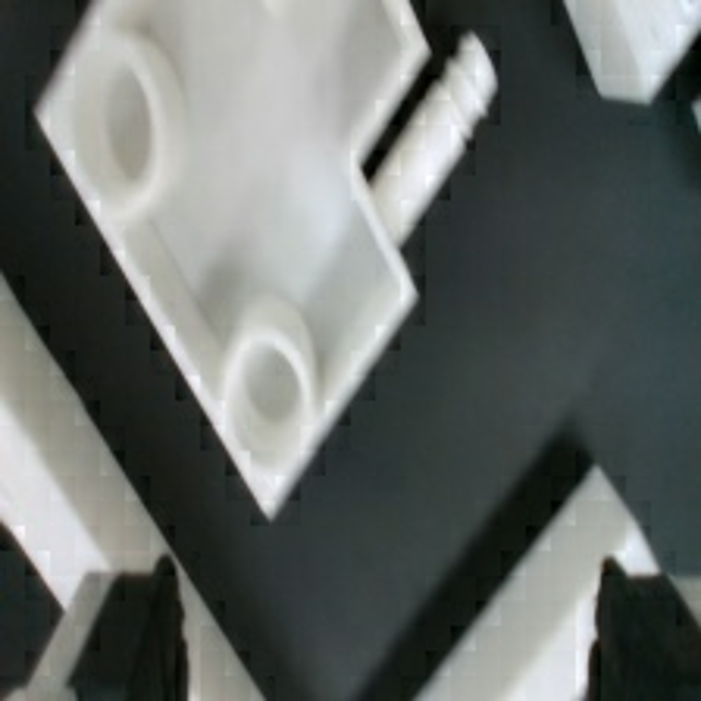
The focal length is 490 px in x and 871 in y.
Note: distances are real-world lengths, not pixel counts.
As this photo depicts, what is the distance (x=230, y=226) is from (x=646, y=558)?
0.569 feet

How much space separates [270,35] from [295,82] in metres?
0.012

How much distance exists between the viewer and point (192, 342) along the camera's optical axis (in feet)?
0.579

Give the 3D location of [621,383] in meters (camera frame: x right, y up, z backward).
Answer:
(0.110, -0.009, -0.205)

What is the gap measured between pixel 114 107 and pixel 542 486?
0.620 feet

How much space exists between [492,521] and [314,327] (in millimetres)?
91

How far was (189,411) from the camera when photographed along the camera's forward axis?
20.1 centimetres

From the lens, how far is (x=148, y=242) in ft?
0.585

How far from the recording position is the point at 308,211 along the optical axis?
0.189m

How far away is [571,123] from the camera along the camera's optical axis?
18.8 centimetres

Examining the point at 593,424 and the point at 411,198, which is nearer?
the point at 411,198

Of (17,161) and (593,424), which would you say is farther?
(593,424)

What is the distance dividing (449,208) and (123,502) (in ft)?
0.477

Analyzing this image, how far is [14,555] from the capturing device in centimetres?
20.8

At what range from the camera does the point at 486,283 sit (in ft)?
0.645

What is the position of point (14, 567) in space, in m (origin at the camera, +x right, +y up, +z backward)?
(-0.145, -0.053, -0.209)

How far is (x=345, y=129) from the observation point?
184 millimetres

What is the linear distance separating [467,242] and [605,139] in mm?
56

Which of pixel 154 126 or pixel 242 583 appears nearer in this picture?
pixel 154 126

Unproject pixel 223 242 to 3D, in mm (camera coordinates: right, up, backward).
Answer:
(-51, 22, -190)

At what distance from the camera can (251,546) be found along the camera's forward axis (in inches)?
8.33
